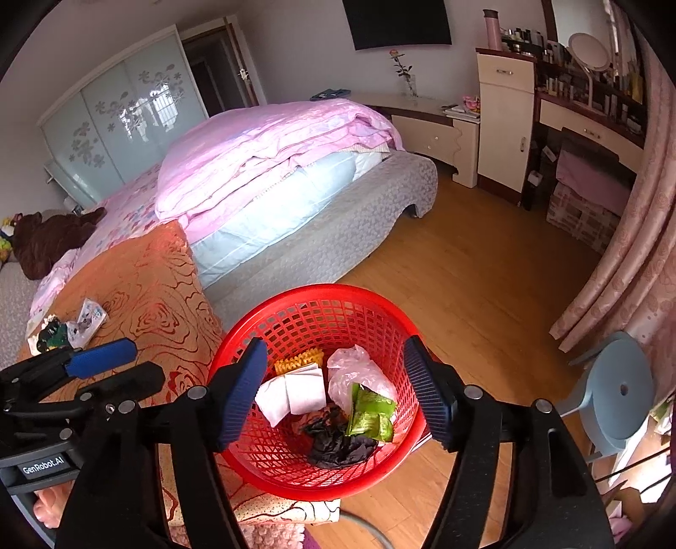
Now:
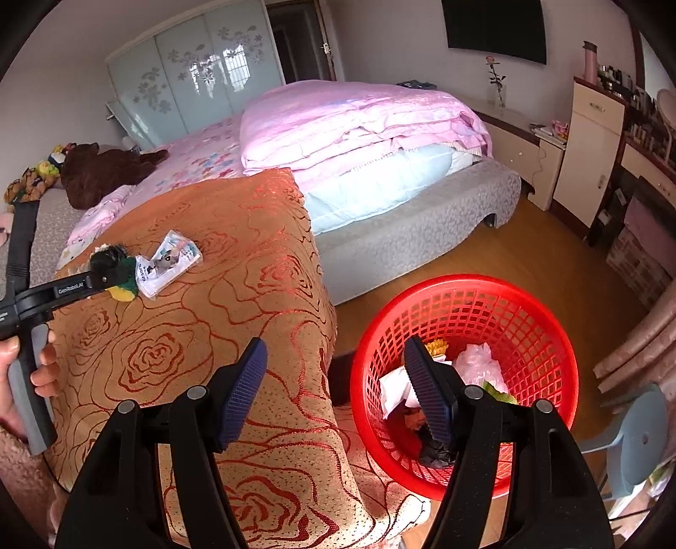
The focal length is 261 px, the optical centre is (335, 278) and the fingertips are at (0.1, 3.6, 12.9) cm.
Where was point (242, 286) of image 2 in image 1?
[128, 333]
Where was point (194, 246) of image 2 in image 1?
[100, 308]
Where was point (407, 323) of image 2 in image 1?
[264, 340]
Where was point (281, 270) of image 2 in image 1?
[149, 316]
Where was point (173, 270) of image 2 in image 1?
[90, 329]
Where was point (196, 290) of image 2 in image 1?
[105, 341]
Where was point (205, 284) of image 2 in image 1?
[110, 335]
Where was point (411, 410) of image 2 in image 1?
[296, 417]
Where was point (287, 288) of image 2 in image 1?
[151, 329]
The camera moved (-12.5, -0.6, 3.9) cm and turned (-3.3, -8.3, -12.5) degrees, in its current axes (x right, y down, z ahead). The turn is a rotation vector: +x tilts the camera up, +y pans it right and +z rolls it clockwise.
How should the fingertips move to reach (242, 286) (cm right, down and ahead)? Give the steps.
In image 1: (128, 333)
Lens distortion: too large to triangulate
Depth ~ 21.3 cm
Right of the camera ~ -8.0 cm
Down from the camera ~ 0.8 cm
From the fingertips = (right, down, depth) - fingertips = (-8.0, 0.8, 21.3) - (0.1, 3.6, 12.9) = (-8.1, -2.8, 8.4) cm
Between the fingers? no
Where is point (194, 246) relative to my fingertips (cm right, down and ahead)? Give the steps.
In image 1: (100, 308)
Lens distortion: too large to triangulate
Depth ~ 23.0 cm
Right of the camera ~ -14.0 cm
Down from the camera ~ -3.1 cm
From the fingertips = (right, down, depth) - fingertips = (-14.0, -3.1, 23.0) - (0.1, 3.6, 12.9) = (-14.1, -6.7, 10.1) cm
Between the fingers? no
